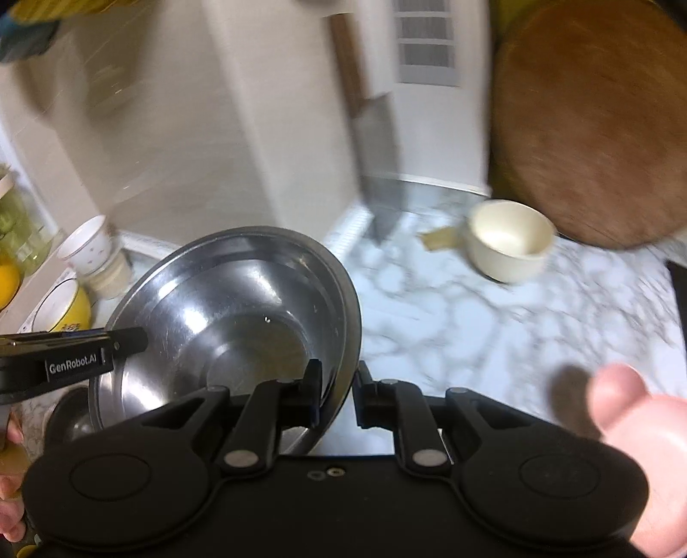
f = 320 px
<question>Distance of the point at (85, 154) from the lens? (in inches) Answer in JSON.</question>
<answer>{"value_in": 13.3}</answer>
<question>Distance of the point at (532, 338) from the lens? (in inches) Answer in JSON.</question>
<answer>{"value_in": 11.5}</answer>
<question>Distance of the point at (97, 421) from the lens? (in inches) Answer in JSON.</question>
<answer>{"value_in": 5.0}</answer>
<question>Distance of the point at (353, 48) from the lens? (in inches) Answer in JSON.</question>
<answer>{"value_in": 9.6}</answer>
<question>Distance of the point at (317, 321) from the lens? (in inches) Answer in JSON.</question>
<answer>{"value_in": 7.0}</answer>
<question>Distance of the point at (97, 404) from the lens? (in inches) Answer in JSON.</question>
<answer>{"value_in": 5.2}</answer>
